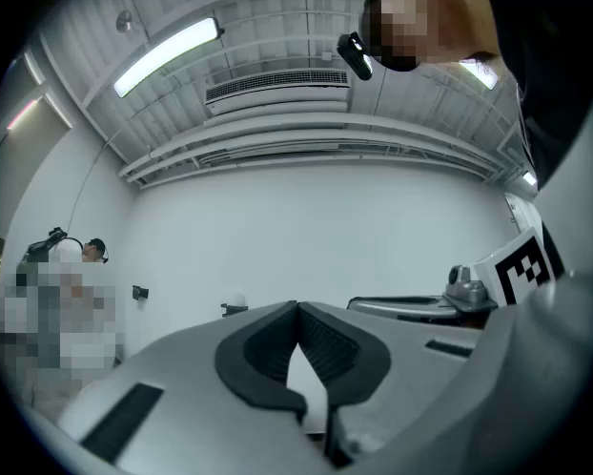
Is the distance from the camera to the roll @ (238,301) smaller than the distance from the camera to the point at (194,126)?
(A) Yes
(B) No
(A)
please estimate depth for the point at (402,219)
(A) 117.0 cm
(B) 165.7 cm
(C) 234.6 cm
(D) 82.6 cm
(A)
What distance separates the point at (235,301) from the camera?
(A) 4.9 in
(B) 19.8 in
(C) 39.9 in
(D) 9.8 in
(C)
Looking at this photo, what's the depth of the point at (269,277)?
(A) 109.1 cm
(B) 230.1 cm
(A)
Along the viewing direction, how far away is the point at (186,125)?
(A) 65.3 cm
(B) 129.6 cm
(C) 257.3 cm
(B)
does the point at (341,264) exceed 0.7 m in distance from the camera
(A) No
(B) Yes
(B)
